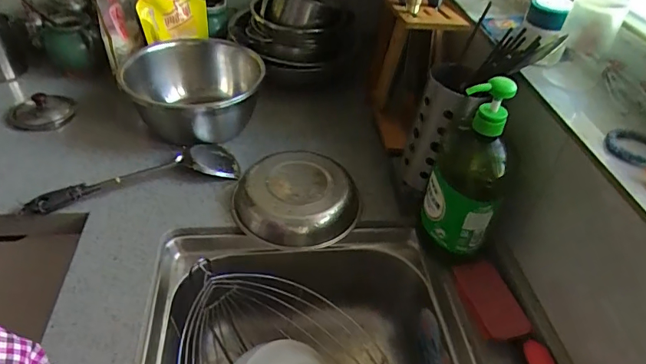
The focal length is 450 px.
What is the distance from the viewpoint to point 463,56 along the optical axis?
662mm

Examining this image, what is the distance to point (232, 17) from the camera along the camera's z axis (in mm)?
1182

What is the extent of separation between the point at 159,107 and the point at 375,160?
14.78 inches

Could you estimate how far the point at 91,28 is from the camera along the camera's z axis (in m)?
0.94

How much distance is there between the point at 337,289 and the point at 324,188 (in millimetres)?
168

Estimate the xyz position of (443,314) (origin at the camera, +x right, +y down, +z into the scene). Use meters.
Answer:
(0.176, 0.193, 0.650)

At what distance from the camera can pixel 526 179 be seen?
586 mm

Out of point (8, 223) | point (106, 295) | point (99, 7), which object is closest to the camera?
point (106, 295)

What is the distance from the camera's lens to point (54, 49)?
38.45 inches

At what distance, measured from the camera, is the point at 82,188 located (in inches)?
26.98

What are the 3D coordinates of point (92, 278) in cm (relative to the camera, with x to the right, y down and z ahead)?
(-30.9, 12.9, 59.8)

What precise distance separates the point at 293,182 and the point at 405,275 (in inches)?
9.01

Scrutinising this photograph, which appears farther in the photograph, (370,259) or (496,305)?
(370,259)

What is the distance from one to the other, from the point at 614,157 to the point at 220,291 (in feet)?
1.76

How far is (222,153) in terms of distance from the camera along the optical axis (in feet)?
2.60

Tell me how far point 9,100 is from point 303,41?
0.65m

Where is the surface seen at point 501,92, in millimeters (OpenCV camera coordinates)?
(202, -101, 506)

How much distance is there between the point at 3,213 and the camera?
65.7 cm

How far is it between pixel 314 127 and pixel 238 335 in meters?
0.50

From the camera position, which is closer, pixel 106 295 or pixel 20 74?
pixel 106 295

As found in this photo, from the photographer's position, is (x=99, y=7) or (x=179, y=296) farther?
(x=99, y=7)

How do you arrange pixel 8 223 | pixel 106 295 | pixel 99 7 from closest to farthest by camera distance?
1. pixel 106 295
2. pixel 8 223
3. pixel 99 7

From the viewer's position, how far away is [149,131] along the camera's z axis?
831 millimetres
